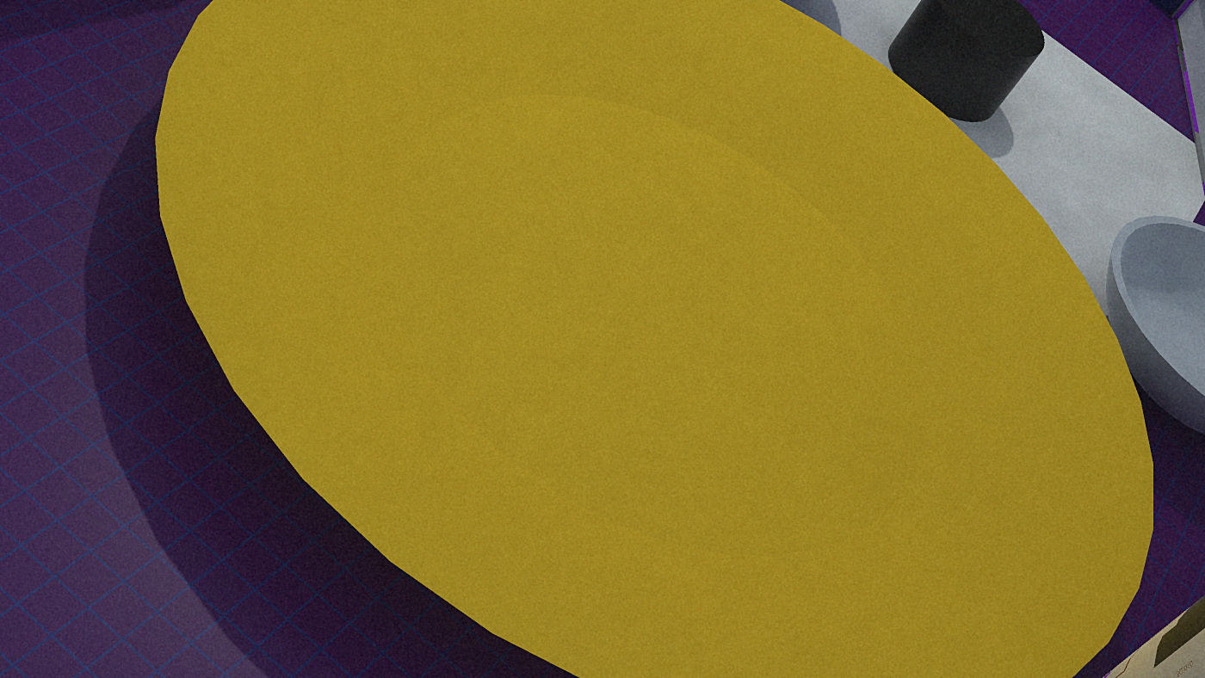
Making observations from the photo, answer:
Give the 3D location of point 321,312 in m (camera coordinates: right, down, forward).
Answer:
(-0.060, -0.006, 0.334)

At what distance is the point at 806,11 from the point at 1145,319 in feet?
0.488

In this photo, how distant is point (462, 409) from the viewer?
0.342 meters

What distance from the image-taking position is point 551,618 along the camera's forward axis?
0.972 ft

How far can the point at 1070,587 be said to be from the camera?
36.2 cm

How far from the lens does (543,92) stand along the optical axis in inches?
16.88

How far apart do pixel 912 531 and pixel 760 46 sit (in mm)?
164

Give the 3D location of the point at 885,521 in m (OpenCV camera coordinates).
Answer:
(0.067, 0.043, 0.373)

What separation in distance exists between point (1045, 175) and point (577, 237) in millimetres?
198

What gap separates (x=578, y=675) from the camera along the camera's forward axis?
0.286 metres

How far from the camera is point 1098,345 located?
0.427 metres

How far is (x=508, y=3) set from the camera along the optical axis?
434mm

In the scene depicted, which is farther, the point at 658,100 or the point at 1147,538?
the point at 658,100

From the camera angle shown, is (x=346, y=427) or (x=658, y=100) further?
(x=658, y=100)

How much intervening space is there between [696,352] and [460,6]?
0.385 ft

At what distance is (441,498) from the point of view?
312mm

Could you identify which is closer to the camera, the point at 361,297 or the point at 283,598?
the point at 283,598
